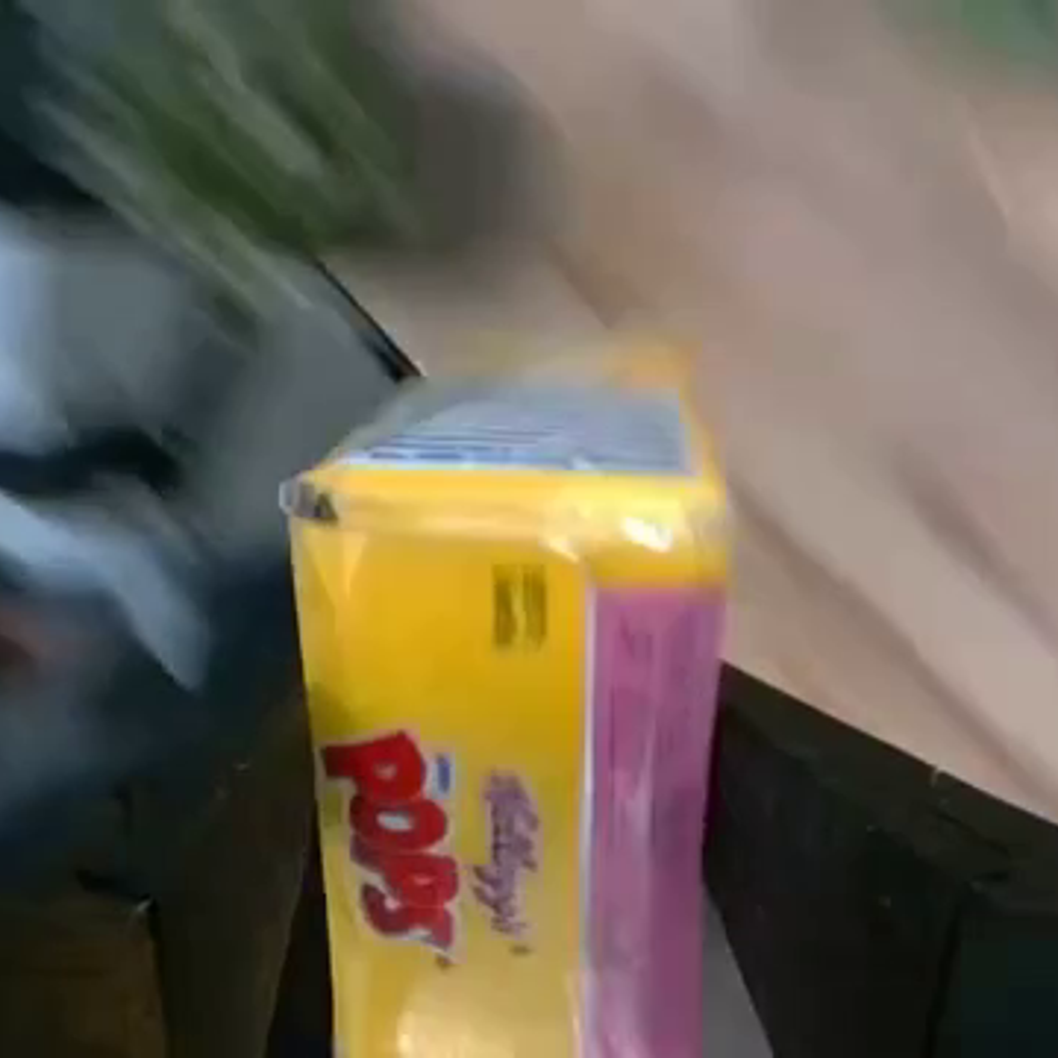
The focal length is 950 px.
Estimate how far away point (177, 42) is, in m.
0.410
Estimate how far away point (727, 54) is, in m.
0.418
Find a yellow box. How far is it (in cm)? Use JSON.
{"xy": [509, 542], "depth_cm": 8.8}
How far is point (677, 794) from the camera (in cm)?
9.2
